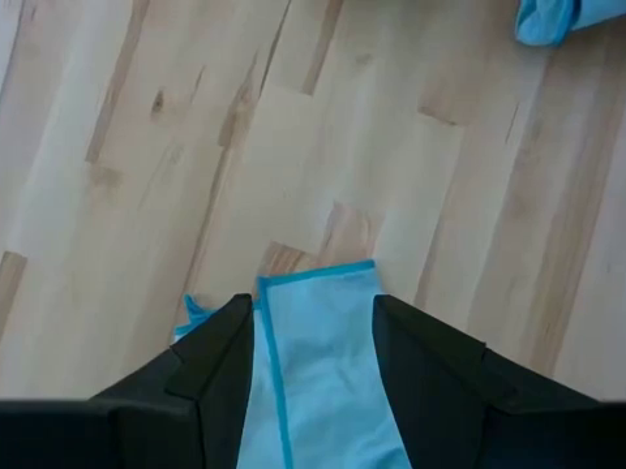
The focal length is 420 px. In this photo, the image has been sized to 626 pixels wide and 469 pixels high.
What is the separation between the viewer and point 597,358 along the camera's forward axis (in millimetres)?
361

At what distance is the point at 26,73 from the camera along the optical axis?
0.354 meters

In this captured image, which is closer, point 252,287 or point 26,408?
point 26,408

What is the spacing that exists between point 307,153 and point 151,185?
13.6cm

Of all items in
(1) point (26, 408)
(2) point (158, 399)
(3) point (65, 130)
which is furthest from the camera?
(3) point (65, 130)

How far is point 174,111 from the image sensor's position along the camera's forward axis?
0.358 metres

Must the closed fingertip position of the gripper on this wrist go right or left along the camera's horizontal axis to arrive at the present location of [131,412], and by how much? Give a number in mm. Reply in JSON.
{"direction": "left", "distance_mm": 16}

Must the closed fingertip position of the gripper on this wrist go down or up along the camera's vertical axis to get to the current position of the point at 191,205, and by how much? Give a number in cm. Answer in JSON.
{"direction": "up", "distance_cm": 4.5}

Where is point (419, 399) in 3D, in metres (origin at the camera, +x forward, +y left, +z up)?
(0.081, -0.020, -0.031)

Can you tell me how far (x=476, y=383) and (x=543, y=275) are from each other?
13.42 inches

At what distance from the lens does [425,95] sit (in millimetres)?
366

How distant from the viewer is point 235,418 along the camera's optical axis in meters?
0.080

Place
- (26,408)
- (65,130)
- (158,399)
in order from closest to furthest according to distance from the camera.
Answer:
(26,408) < (158,399) < (65,130)

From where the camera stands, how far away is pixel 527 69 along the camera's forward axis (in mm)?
370

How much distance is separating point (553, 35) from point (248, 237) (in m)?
0.286

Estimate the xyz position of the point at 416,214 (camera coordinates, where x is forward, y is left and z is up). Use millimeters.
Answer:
(361, -85, 17)

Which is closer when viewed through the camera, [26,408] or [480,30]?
[26,408]

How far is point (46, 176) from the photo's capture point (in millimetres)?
351

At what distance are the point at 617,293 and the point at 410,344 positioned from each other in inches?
14.29

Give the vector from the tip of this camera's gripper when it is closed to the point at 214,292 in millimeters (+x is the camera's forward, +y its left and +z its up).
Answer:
(243, 85, -29)

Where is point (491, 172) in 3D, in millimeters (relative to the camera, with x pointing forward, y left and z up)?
(365, -147, 52)

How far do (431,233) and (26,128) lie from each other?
0.364 m

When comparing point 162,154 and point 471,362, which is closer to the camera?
point 471,362

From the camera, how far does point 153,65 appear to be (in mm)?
359

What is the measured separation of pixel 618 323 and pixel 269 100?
1.122ft

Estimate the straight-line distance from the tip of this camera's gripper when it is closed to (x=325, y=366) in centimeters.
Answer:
25.0

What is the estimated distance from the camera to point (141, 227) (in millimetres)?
352
